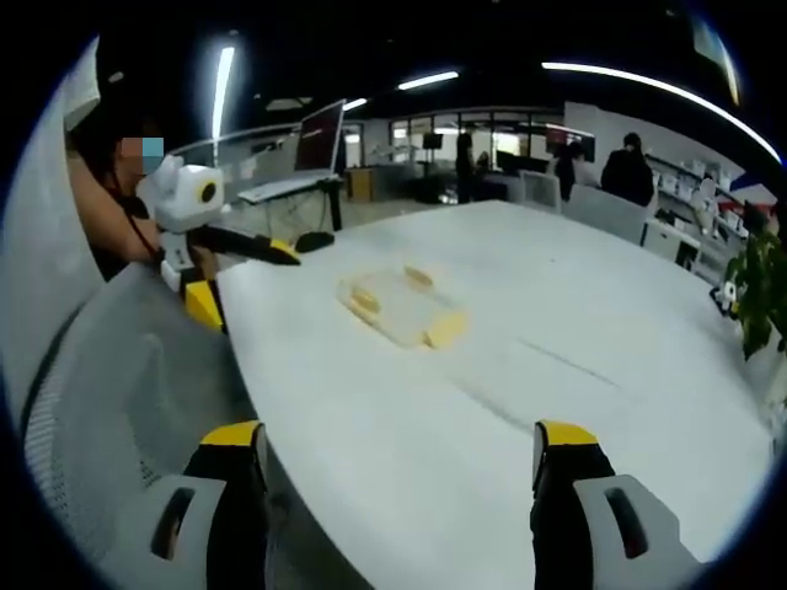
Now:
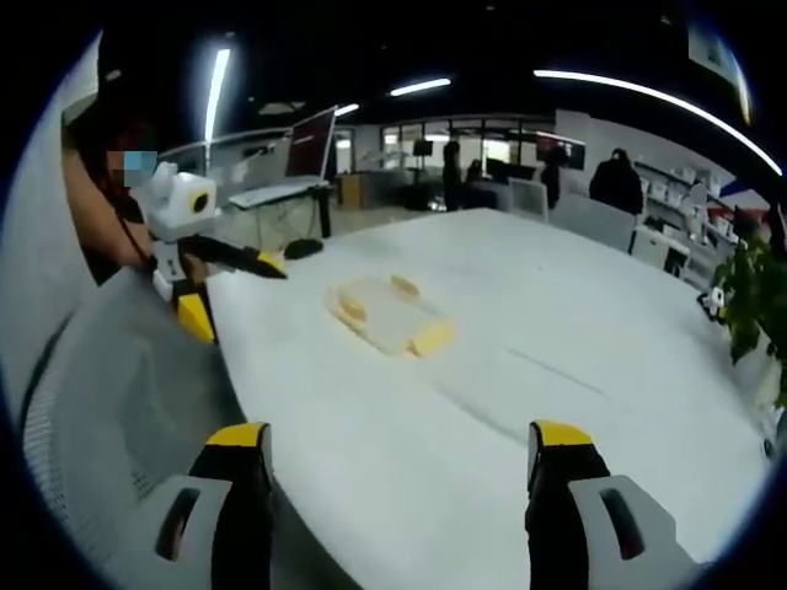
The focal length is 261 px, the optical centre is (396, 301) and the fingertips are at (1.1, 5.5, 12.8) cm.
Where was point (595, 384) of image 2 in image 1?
[608, 375]
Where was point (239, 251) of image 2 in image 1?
[250, 240]
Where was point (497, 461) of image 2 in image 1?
[510, 455]
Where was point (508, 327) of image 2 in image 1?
[522, 319]
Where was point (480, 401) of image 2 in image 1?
[494, 394]
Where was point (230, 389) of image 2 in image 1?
[241, 383]
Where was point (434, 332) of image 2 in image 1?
[448, 323]
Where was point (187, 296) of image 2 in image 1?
[195, 284]
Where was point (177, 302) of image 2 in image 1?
[185, 291]
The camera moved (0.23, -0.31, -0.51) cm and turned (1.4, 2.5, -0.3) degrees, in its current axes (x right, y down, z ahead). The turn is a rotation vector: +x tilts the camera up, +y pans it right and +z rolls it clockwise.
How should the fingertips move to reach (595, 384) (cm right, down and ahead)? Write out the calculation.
Same point in image 1: (608, 375)
Lens distortion: too large to triangulate
Depth by eye ≈ 23.0 cm
Right of the camera ≈ 23.5 cm
Down from the camera ≈ 9.7 cm
Offset = (right, down, depth) − fingertips = (23.5, 9.7, 23.0) − (1.1, 5.5, 12.8) = (22.4, 4.2, 10.2) cm
Between the fingers? no
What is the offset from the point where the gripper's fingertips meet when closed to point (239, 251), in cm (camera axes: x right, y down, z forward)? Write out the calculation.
Same point in image 1: (250, 240)
Lens distortion: too large to triangulate
Depth by eye ≈ 26.4 cm
Right of the camera ≈ -18.7 cm
Down from the camera ≈ -6.0 cm
Offset = (right, down, depth) − fingertips = (-18.7, -6.0, 26.4) − (1.1, 5.5, 12.8) = (-19.8, -11.5, 13.6) cm
Between the fingers? no
